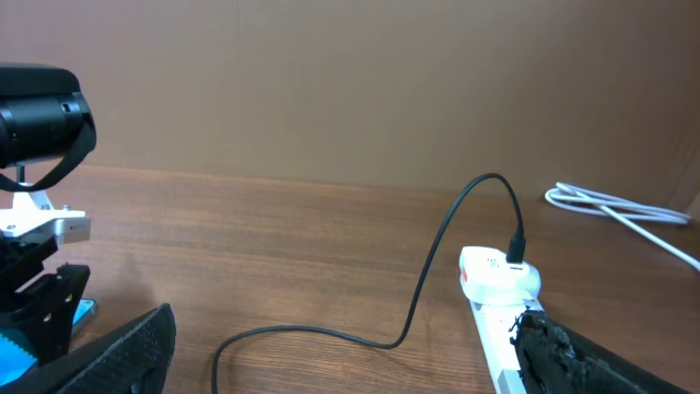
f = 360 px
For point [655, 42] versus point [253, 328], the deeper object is point [655, 42].
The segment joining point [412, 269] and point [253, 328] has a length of 195 millimeters.
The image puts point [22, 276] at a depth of 242 millimeters.
